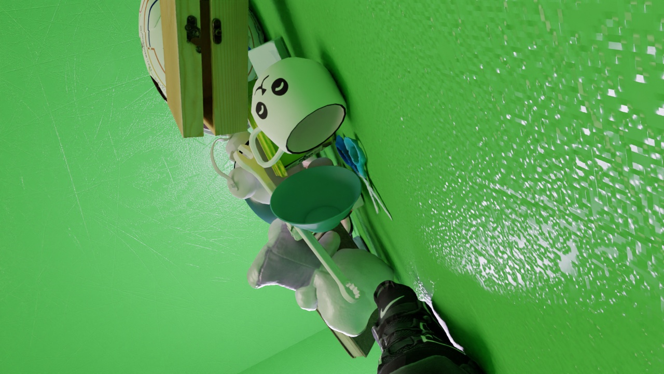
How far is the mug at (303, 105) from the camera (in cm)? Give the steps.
Edges: (297, 57), (297, 153)
Physical size ≈ 9.9 cm
Size in pixels = 153 - 57 = 96 px
Focal length ≈ 480 px
Distance = focal length * physical size / size in pixels = 480 * 9.9 / 96 = 49.5 cm
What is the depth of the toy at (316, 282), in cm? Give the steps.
Edges: (262, 247), (376, 307)
Physical size ≈ 19.5 cm
Size in pixels = sqrt((376 - 262)^2 + (307 - 247)^2) = 129 px
Distance = focal length * physical size / size in pixels = 480 * 19.5 / 129 = 72.6 cm
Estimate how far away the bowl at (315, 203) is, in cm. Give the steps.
Edges: (270, 197), (359, 197)
Physical size ≈ 11.7 cm
Size in pixels = 359 - 270 = 89 px
Distance = focal length * physical size / size in pixels = 480 * 11.7 / 89 = 63.1 cm
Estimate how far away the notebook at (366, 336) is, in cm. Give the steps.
Edges: (351, 222), (346, 350)
Physical size ≈ 22.9 cm
Size in pixels = sqrt((351 - 346)^2 + (350 - 222)^2) = 128 px
Distance = focal length * physical size / size in pixels = 480 * 22.9 / 128 = 85.9 cm
